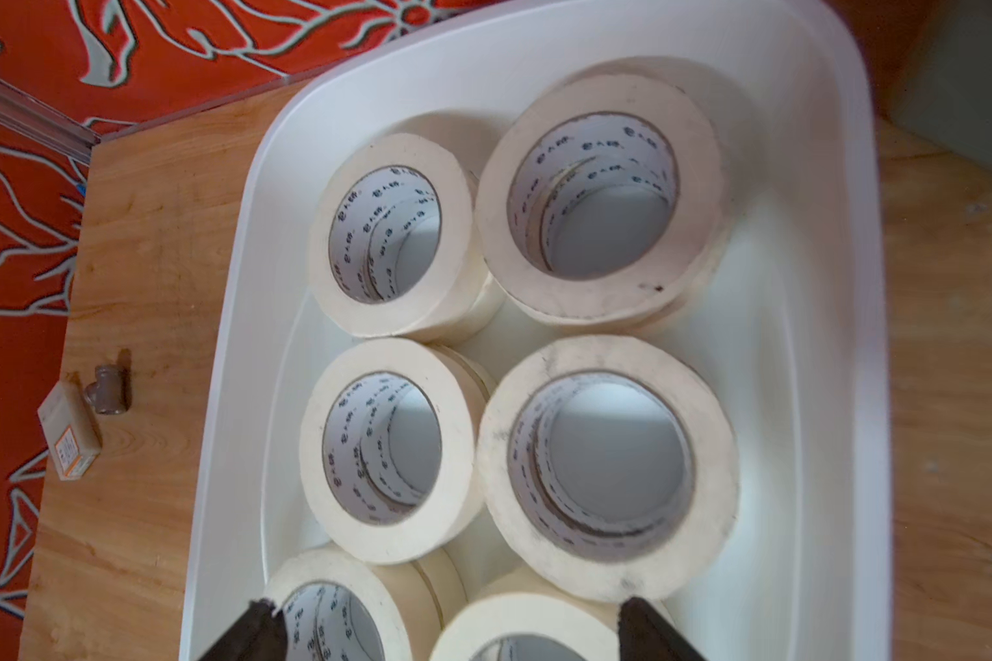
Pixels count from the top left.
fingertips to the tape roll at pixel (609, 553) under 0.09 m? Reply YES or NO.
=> NO.
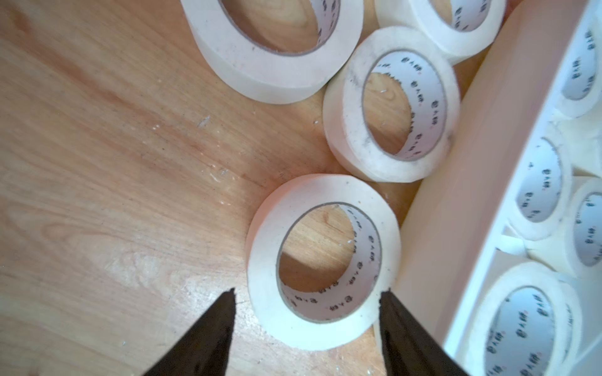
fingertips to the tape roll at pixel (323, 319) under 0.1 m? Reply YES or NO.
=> YES.
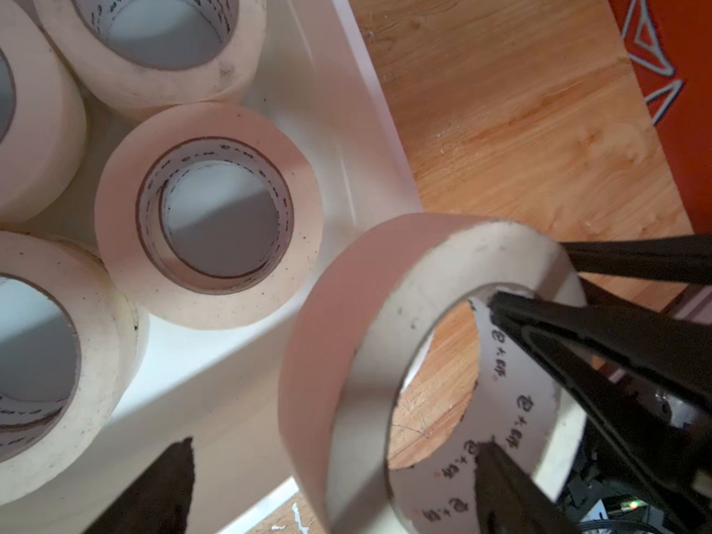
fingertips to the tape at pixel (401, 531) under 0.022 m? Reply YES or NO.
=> NO.
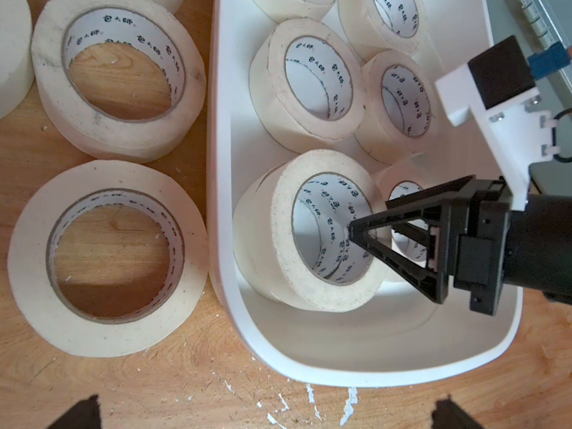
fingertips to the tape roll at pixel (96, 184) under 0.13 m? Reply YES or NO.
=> NO.
